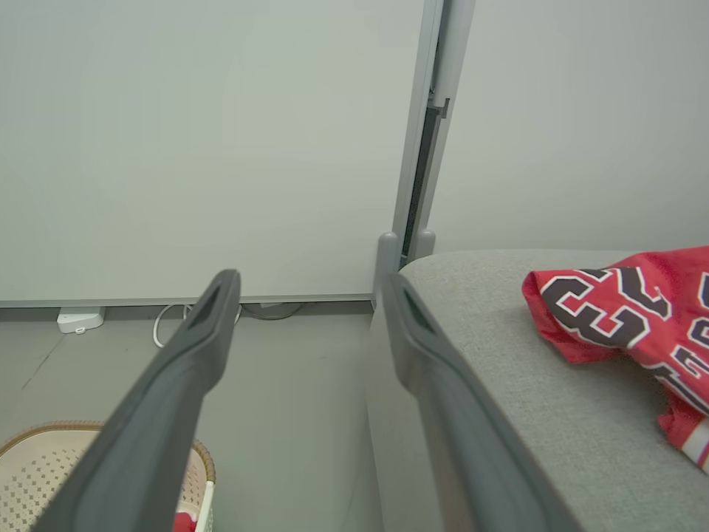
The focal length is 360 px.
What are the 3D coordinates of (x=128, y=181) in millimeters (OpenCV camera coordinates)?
(-417, -157, 620)

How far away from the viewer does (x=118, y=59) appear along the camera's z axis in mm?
516

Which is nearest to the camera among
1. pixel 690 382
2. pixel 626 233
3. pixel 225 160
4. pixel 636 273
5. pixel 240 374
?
pixel 690 382

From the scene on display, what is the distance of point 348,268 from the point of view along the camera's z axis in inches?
31.54

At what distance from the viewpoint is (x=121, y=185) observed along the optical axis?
62.2 cm

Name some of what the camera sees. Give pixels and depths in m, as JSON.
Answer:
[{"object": "red jersey", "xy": [672, 332], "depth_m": 0.267}]

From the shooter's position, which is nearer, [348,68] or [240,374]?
[348,68]

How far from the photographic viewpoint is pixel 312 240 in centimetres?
74.7

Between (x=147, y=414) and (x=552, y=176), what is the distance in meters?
0.832

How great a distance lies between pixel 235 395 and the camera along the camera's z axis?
67.5 centimetres

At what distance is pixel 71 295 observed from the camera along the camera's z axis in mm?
732

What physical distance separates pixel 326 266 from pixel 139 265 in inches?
15.66

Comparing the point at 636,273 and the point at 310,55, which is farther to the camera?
the point at 310,55

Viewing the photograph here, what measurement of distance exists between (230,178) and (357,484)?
56.3 centimetres

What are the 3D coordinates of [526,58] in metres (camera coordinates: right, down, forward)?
(0.285, -0.344, 0.617)

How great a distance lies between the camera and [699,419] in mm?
244

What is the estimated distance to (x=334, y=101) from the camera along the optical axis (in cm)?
60.5

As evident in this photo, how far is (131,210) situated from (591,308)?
2.369 feet
